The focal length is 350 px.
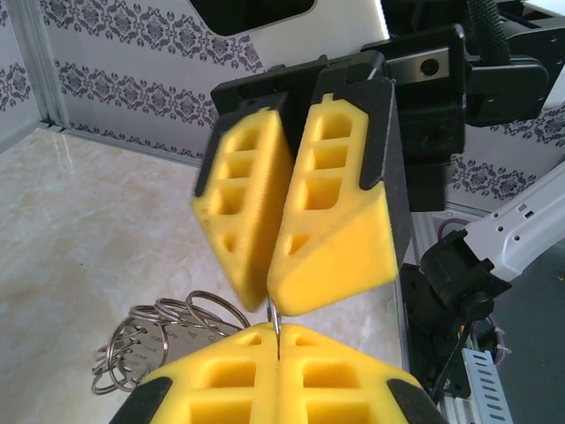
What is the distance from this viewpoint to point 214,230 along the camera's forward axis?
10.2 cm

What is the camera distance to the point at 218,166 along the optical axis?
11.4 centimetres

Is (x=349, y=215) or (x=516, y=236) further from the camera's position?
(x=516, y=236)

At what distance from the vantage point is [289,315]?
9.0cm

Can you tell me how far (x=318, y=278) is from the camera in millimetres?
87

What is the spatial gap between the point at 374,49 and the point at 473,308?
36.1cm

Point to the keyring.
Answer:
(146,345)

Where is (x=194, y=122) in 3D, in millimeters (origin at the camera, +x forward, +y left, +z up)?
(716, 169, 191)

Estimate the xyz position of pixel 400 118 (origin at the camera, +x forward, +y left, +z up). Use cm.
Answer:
(12.8, -4.6, 3.6)

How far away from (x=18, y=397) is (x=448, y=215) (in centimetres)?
71.7

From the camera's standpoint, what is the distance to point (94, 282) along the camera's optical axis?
0.452 meters

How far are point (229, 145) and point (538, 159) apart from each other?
727 mm

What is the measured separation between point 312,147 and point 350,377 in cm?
6.0

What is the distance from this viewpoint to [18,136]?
0.664 meters

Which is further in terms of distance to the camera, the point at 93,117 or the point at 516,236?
the point at 93,117

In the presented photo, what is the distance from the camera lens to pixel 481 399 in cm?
42.1

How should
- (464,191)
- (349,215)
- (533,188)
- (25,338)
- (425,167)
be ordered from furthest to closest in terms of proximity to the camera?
(464,191), (25,338), (533,188), (425,167), (349,215)

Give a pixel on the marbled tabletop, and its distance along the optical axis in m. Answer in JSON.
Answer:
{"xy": [89, 222], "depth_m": 0.526}

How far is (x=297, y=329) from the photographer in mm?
86
